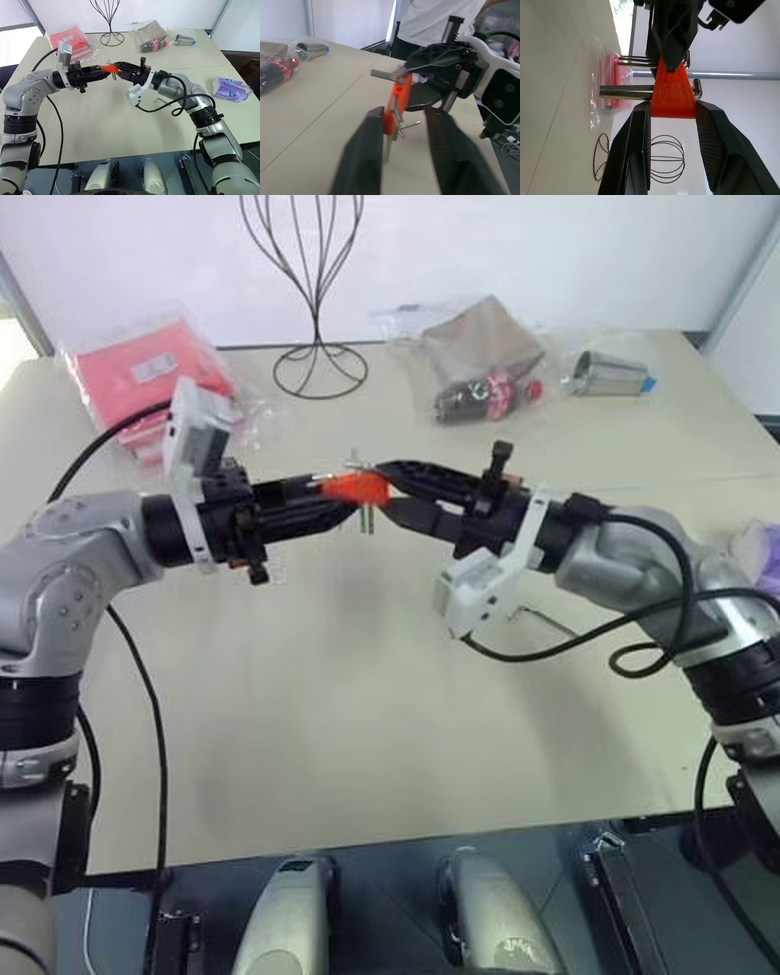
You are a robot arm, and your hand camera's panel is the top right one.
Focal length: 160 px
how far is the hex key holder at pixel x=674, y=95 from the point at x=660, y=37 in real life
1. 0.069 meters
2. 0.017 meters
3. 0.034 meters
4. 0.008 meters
3
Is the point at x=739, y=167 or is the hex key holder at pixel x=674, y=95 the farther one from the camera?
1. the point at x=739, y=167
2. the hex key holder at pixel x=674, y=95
2
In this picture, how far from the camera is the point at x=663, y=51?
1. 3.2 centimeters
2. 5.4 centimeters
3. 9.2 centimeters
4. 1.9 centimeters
3
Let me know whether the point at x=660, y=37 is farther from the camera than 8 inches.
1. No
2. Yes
1
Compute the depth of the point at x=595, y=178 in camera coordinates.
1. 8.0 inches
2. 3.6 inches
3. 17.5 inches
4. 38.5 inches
3
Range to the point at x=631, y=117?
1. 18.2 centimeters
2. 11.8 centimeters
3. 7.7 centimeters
3
